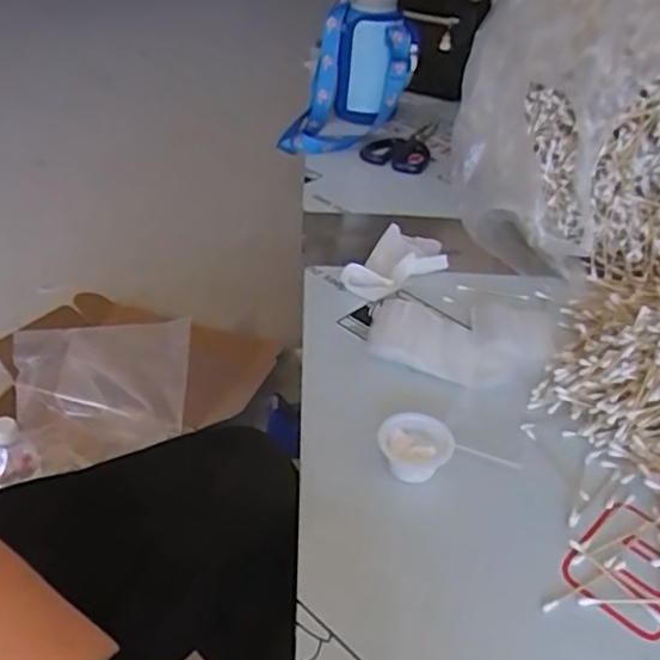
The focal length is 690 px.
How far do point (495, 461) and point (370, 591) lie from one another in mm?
150

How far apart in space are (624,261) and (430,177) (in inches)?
11.28

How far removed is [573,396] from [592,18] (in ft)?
1.287

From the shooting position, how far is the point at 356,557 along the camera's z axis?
1.501 ft

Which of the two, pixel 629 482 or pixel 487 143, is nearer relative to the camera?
pixel 629 482

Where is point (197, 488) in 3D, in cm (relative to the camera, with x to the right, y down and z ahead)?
(-9.1, 10.8, 46.6)

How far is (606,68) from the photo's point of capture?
67.4 cm

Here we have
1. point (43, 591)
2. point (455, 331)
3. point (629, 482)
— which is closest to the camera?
point (43, 591)

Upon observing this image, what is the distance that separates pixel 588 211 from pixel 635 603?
15.43 inches

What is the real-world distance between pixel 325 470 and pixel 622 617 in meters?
0.218

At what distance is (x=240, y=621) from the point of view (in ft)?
1.464

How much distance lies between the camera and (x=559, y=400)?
1.857 feet

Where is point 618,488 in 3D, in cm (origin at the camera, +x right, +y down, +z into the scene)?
(21.2, 11.6, 50.4)

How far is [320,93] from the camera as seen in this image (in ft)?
3.365

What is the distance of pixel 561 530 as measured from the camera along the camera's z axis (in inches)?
18.67

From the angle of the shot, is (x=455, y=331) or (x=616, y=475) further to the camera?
(x=455, y=331)

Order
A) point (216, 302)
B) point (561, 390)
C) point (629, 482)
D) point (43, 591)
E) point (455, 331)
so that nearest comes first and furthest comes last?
point (43, 591), point (629, 482), point (561, 390), point (455, 331), point (216, 302)

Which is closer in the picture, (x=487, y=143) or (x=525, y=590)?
(x=525, y=590)

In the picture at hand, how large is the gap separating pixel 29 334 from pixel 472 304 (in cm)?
74.6

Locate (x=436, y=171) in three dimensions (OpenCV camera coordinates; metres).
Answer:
(0.140, -0.210, 0.910)

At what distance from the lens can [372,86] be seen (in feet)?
3.278

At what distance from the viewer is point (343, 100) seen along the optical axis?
40.83 inches

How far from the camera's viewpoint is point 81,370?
1.057m
